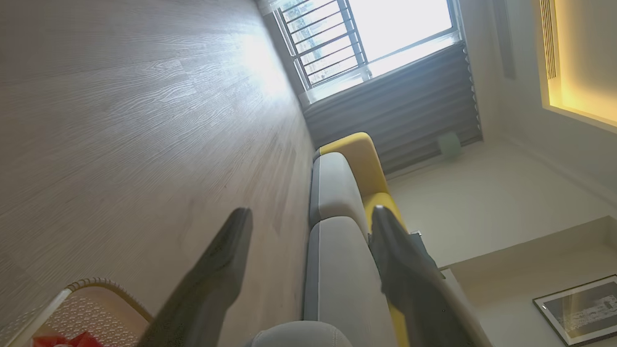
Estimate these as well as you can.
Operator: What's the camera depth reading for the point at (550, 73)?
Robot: About 2.70 m.
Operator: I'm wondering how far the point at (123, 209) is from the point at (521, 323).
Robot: About 2.46 m.
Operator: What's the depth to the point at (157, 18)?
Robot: About 1.13 m.
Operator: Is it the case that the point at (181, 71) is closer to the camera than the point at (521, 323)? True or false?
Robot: True.
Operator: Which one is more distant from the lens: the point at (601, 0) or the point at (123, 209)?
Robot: The point at (601, 0).
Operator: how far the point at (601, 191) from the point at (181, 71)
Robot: About 3.13 m.
